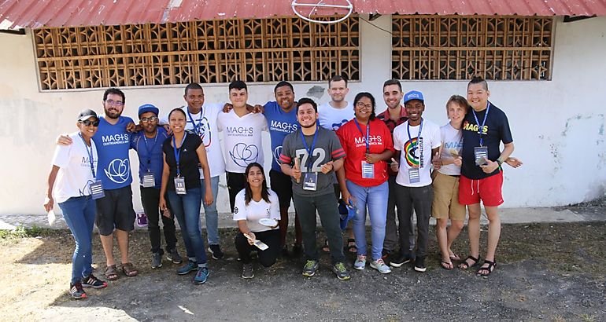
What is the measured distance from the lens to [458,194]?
409 cm

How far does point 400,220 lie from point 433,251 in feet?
2.41

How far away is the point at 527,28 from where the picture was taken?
5.66 m

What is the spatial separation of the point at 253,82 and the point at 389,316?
10.8 ft

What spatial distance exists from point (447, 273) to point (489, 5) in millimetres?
2782

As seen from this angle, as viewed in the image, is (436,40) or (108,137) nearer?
(108,137)

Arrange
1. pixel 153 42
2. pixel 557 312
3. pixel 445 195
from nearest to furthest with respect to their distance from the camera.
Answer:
pixel 557 312
pixel 445 195
pixel 153 42

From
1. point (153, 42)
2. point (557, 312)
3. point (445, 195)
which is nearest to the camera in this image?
point (557, 312)

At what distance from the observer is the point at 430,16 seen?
5.46m

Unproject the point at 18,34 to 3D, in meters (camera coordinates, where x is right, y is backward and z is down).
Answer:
(-3.52, -5.57, -1.56)

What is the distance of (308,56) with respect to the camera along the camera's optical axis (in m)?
5.55

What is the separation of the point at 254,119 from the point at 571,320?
304 cm

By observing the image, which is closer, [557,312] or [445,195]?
[557,312]

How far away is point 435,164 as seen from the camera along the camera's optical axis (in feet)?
13.1

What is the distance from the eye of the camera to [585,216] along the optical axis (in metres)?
5.66

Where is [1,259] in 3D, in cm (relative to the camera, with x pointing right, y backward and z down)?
(-317, -475, 104)

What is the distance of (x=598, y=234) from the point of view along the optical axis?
5.10 m

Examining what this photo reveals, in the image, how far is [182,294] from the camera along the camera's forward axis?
3.83 metres

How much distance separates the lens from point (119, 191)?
13.0 ft

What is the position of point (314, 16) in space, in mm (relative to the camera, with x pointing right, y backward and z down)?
(111, -4398, -1419)

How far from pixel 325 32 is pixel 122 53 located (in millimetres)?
2523

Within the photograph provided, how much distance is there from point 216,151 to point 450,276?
244cm
